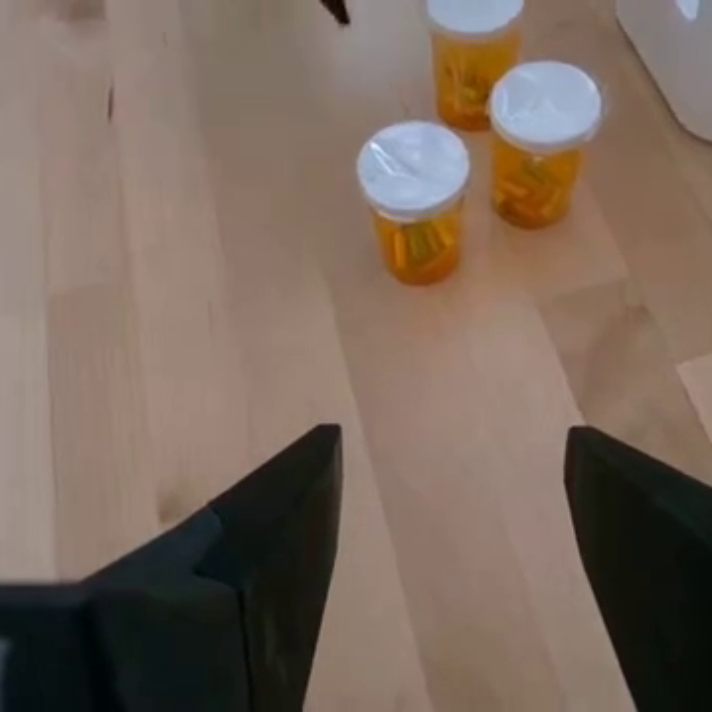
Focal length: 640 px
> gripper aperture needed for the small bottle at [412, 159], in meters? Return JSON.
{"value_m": 0.036}
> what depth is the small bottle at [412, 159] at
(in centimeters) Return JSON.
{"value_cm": 25.5}
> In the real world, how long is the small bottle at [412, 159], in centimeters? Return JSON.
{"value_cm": 7.2}
